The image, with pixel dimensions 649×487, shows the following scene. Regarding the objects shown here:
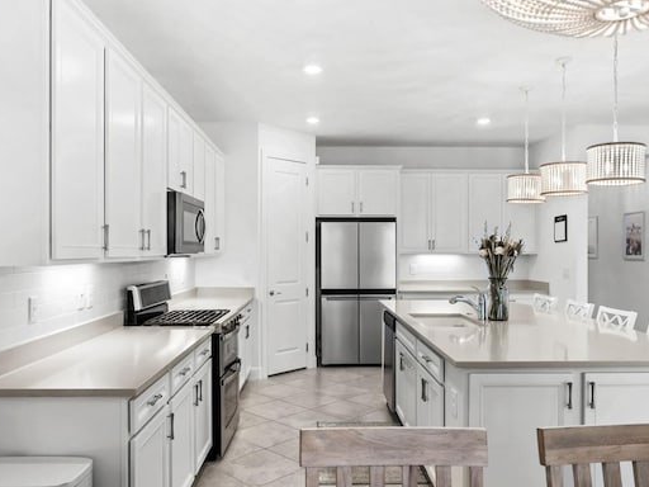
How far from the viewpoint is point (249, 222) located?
529 cm

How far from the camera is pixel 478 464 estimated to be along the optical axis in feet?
3.72

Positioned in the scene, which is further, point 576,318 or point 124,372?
point 576,318

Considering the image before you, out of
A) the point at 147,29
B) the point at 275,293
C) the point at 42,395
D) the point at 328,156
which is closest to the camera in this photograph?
the point at 42,395

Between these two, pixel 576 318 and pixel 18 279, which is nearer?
pixel 18 279

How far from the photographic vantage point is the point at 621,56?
347 centimetres

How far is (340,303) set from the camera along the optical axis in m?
5.83

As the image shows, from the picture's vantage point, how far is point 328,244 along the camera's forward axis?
586 centimetres

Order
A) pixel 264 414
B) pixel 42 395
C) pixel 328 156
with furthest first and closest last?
pixel 328 156 > pixel 264 414 > pixel 42 395

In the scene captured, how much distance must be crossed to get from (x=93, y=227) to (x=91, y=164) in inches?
10.5

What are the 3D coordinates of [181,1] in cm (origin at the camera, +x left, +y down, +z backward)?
(75, -128, -273)

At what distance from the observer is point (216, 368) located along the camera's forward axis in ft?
10.2

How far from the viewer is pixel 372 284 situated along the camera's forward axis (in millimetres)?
5849

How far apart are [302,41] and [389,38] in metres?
0.55

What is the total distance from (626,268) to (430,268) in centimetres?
340

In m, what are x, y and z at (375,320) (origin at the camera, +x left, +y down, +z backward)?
(-0.58, 0.87, -5.82)

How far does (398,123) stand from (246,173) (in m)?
1.67

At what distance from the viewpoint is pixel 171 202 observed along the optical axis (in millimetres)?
3231

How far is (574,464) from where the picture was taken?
44.2 inches

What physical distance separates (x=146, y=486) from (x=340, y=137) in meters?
4.67

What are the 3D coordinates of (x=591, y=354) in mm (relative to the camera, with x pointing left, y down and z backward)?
(-1198, 498, -2292)

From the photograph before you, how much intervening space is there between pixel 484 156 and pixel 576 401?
4.85 meters
